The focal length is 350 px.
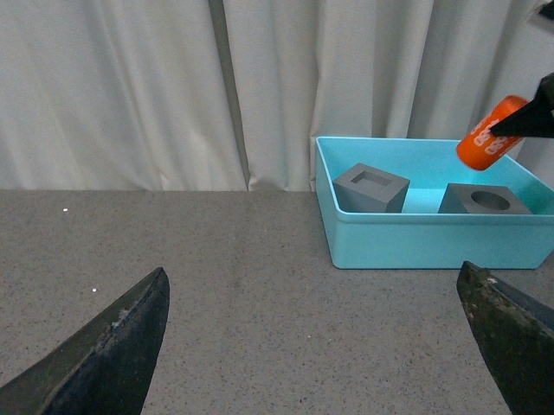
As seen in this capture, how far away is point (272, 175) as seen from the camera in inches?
24.71

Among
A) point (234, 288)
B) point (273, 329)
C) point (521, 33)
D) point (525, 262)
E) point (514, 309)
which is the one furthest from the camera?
point (521, 33)

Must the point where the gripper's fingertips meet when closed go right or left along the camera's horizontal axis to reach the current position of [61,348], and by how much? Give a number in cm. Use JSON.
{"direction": "left", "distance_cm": 5.3}

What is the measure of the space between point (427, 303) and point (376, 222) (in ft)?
0.405

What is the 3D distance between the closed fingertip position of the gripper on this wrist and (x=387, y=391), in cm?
30.2

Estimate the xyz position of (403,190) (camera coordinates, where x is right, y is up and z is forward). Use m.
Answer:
(0.192, 0.033, 0.519)

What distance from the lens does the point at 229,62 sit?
0.545 metres

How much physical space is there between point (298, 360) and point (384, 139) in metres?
0.416

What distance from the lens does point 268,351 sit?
1.225ft

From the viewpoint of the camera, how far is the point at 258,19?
48.1 cm

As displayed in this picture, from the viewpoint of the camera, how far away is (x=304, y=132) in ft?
2.015

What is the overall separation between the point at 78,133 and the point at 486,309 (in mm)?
643

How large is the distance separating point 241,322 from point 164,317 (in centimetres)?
32.5

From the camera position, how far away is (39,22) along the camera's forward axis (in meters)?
0.482

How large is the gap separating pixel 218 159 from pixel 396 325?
399 mm

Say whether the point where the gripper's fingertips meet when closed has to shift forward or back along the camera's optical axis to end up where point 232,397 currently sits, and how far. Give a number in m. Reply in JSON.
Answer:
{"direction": "forward", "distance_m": 0.230}

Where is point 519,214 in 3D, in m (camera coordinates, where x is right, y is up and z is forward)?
(0.303, -0.003, 0.425)

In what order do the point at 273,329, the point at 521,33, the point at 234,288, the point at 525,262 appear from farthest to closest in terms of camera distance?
1. the point at 521,33
2. the point at 525,262
3. the point at 234,288
4. the point at 273,329

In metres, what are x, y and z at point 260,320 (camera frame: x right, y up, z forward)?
(-0.018, -0.127, 0.408)

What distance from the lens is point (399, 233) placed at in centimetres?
43.8

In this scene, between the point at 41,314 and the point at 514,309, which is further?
the point at 41,314

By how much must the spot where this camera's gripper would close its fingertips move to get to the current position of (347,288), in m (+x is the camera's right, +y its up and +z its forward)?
(0.083, -0.081, 0.353)

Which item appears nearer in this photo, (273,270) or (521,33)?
(273,270)

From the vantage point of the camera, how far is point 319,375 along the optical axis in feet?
1.153

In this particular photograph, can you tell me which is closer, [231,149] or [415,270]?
[415,270]

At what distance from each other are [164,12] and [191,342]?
17.90 inches

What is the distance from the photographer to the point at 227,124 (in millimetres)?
582
